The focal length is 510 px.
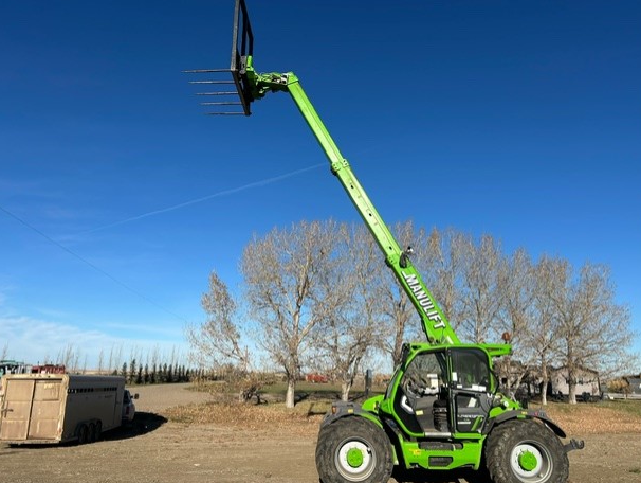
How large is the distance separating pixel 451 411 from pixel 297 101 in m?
7.10

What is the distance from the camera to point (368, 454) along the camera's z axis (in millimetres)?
8567

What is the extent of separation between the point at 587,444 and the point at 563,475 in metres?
8.90

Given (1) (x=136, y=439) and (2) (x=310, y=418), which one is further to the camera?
(2) (x=310, y=418)

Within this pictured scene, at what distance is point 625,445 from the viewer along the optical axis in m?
15.7

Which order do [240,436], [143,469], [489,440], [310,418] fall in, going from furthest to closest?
[310,418]
[240,436]
[143,469]
[489,440]

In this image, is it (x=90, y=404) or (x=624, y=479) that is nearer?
(x=624, y=479)

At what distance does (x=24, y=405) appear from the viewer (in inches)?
536

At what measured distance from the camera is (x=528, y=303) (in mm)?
35938

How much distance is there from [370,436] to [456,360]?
1999 mm

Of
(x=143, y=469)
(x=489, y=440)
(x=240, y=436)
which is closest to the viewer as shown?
(x=489, y=440)

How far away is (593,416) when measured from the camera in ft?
91.0

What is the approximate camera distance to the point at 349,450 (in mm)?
8586

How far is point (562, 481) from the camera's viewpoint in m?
8.30

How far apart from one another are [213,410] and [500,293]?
20881 mm

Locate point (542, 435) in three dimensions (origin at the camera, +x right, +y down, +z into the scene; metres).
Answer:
(3.70, 3.24, 8.52)

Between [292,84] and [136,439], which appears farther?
[136,439]

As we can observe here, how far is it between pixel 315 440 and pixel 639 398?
1964 inches

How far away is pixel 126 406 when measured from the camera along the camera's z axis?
1888cm

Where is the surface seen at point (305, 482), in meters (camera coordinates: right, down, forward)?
(-0.28, 4.46, 9.41)

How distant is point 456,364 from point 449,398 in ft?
1.95

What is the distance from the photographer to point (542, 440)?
334 inches

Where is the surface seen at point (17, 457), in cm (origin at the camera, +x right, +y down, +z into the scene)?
(-736, 523, 1225)
